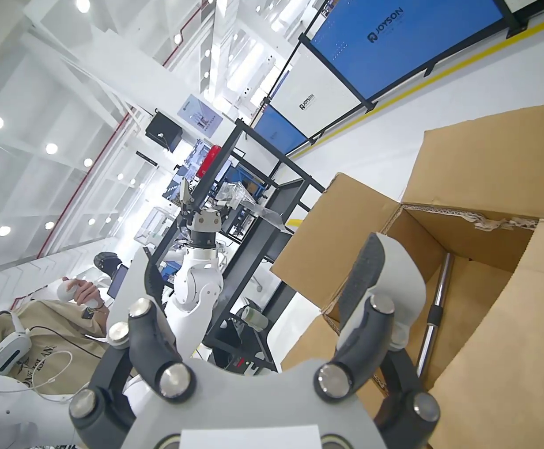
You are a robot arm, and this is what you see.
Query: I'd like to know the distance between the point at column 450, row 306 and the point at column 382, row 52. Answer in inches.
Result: 102.5 inches
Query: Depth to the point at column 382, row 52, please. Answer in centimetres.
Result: 204.9 centimetres
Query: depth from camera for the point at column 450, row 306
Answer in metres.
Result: 0.351 metres
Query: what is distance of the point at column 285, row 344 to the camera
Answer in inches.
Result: 24.9 inches
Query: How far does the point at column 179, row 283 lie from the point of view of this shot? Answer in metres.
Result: 0.467 metres
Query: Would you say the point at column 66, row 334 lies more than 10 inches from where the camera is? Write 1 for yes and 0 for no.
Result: 1
